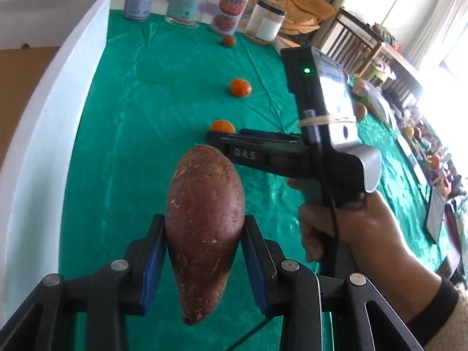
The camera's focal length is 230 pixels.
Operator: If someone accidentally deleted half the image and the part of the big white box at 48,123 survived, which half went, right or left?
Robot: right
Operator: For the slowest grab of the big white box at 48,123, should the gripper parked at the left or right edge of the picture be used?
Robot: right
